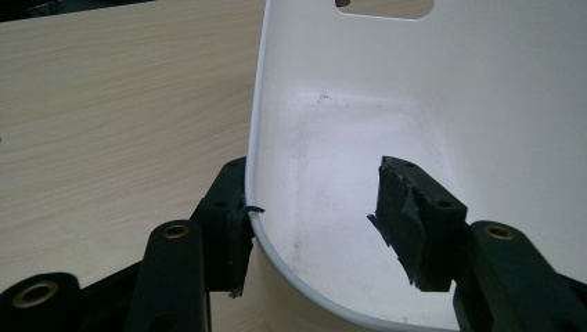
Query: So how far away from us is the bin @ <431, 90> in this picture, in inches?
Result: Its depth is about 11.4 in.
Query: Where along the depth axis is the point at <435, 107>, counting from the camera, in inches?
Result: About 11.5 in.
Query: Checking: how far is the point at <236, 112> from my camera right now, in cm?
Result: The camera is 30.3 cm from the point at <236, 112>.
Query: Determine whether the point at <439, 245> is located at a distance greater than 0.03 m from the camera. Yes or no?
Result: Yes
